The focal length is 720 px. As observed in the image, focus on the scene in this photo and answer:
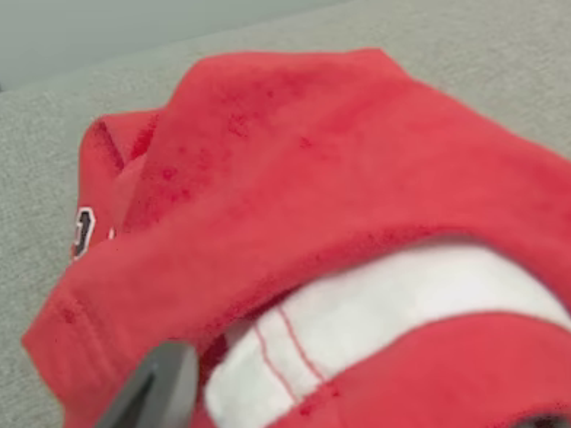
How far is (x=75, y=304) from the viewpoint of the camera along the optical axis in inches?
5.74

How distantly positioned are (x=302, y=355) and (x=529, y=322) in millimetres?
34

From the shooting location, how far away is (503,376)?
0.091 m

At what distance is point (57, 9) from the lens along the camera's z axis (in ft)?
2.127

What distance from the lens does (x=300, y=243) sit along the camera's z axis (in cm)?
11.6

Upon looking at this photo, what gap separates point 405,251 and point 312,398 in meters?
0.027

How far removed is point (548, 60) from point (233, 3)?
1.466ft

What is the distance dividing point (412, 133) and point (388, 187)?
0.016m

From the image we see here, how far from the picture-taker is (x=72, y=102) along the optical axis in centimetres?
34.6

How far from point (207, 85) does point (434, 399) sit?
0.090 m

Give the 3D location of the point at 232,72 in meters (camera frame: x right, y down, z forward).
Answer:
(-0.011, -0.029, 0.157)

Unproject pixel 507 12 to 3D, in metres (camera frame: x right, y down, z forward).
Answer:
(0.115, -0.104, 0.379)

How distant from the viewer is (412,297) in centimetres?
10.4

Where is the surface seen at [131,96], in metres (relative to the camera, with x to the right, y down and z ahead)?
(-0.069, -0.052, 0.340)

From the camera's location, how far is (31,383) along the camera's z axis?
0.687 ft

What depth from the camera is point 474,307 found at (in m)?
0.101

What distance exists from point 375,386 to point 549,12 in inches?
13.03

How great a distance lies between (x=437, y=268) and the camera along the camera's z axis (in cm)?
10.6
